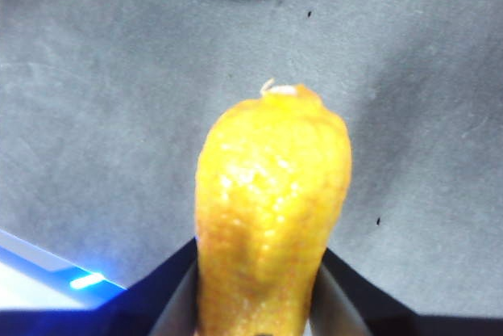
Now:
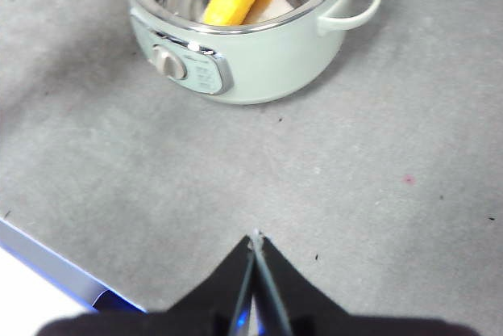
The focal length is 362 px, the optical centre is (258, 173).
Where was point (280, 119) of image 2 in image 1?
[309, 13]
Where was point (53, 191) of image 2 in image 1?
[4, 162]
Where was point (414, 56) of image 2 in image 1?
out of view
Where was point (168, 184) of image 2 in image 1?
[158, 137]
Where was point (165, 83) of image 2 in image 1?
out of view
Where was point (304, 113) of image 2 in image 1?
out of view
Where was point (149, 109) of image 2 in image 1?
[105, 20]
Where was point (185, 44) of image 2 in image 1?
out of view
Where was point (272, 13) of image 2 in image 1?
out of view
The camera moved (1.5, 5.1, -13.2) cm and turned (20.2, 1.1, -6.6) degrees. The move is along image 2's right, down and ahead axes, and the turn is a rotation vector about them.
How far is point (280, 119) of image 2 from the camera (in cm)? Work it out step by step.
Match in image 1: (309, 13)
Lens distortion: small
Without the rotation = (309, 13) rotated by (-20.2, -1.1, 6.6) degrees = (308, 156)
Shift in y = 156 - 119 = 37 px
Pixels from centre = 156 - 173 = -17 px
Depth = (focal length * move down - pixels from centre * move ahead) / shift = (362 * 5.1 - (-17) * (-13.2)) / 37 = (1846.2 - 224.4) / 37 = 1621.8 / 37 = 43.8 cm
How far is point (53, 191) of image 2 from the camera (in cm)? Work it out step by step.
Match in image 1: (4, 162)
Lens distortion: small
Without the rotation = (4, 162) rotated by (-20.2, -1.1, 6.6) degrees = (-21, 262)
Shift in x = -21 - 53 = -74 px
Pixels from centre = -21 - 258 = -279 px
Depth = (focal length * move right - pixels from centre * move ahead) / shift = (362 * 1.5 - (-279) * (-13.2)) / (-74) = (543 - 3682.8) / (-74) = -3139.8 / (-74) = 42.4 cm
